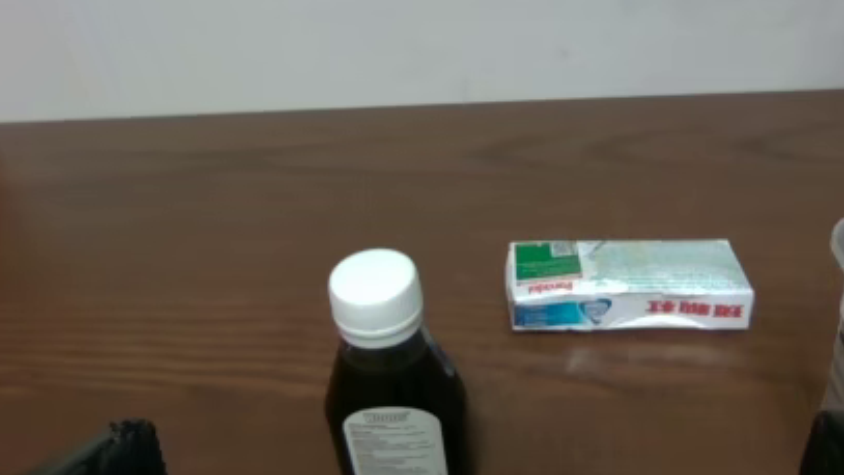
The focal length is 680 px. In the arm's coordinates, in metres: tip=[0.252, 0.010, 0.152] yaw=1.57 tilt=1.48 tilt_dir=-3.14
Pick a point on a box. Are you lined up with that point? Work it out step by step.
Box: pixel (589, 285)
Spot straight below the gripper: below the picture
Offset right in the picture ~ 0.055 m
Offset up in the picture ~ 0.203 m
Picture right, in the arm's axes = (cos(yaw), sin(yaw)) = (cos(1.57), sin(1.57)) = (0.001, 1.000)
Picture up, in the arm's axes = (-sin(yaw), cos(yaw)) = (-1.000, 0.001)
Move = offset right * picture right + offset up * picture up = 0.055 * (0.001, 1.000) + 0.203 * (-1.000, 0.001) = (-0.203, 0.055) m
New position = tip + move = (0.252, 0.010) + (-0.203, 0.055) = (0.049, 0.065) m
Distance to move = sqrt((-0.203)**2 + 0.055**2) = 0.210 m
Lined up (within 0.02 m)? 0.210 >= 0.02, so no
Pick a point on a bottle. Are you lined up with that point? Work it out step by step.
Bottle: pixel (395, 403)
Spot straight below the gripper: below the picture
Offset right in the picture ~ -0.029 m
Offset up in the picture ~ 0.101 m
Picture right, in the arm's axes = (cos(yaw), sin(yaw)) = (cos(1.57), sin(1.57)) = (0.001, 1.000)
Picture up, in the arm's axes = (-sin(yaw), cos(yaw)) = (-1.000, 0.001)
Move = offset right * picture right + offset up * picture up = -0.029 * (0.001, 1.000) + 0.101 * (-1.000, 0.001) = (-0.101, -0.029) m
New position = tip + move = (0.252, 0.010) + (-0.101, -0.029) = (0.151, -0.019) m
Distance to move = sqrt((-0.101)**2 + (-0.029)**2) = 0.105 m
Lined up (within 0.02 m)? 0.105 >= 0.02, so no
